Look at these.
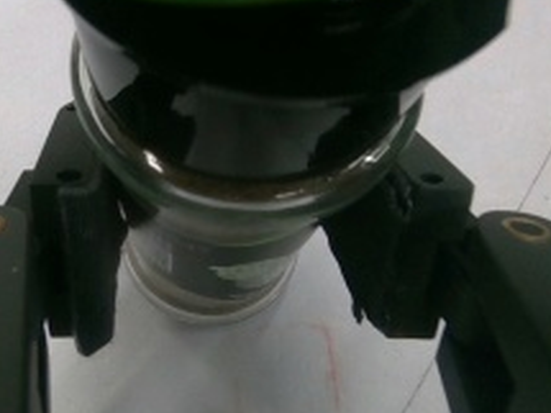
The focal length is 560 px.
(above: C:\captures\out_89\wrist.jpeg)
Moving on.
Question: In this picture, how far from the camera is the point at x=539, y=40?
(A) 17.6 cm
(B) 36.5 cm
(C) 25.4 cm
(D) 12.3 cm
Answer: A

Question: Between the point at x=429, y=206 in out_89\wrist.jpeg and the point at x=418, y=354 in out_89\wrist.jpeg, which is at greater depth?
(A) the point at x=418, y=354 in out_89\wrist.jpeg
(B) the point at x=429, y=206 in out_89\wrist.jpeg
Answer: A

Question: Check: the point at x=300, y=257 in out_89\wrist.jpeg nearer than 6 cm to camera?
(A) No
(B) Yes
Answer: A

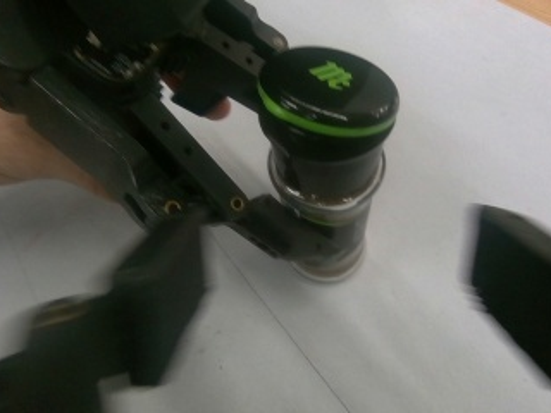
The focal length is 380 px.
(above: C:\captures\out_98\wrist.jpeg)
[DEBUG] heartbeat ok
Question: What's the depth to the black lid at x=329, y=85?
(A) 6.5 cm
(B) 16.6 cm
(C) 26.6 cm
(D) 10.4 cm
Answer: D

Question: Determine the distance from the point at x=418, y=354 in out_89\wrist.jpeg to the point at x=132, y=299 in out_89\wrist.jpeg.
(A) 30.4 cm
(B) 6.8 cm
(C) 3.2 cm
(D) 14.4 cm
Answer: B

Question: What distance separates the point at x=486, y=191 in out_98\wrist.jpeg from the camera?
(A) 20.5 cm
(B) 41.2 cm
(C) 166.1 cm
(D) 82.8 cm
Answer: A

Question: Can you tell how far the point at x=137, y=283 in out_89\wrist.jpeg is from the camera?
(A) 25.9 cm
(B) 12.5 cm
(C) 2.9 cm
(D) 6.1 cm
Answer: B

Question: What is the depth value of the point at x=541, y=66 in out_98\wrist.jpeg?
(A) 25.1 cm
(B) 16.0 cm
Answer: A

